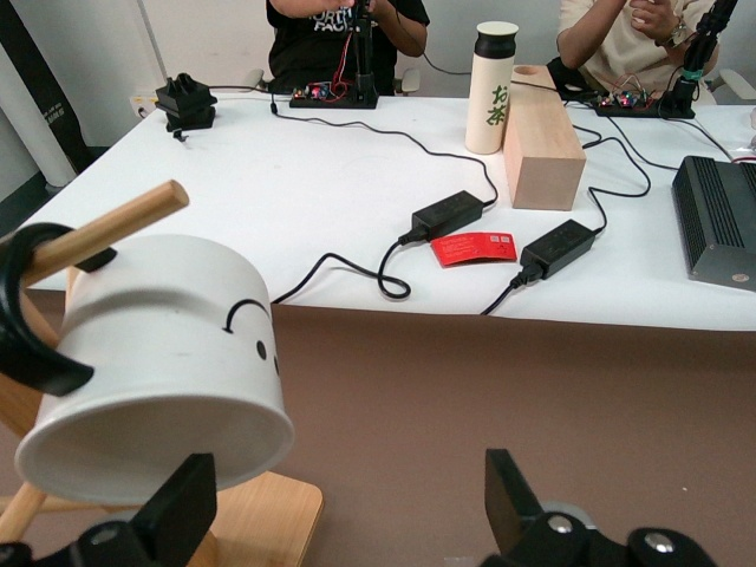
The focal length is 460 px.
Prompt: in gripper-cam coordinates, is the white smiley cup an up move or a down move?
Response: Up.

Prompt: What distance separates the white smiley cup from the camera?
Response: 16.6 cm.

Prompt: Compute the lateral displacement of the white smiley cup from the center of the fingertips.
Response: Left by 6.6 cm.

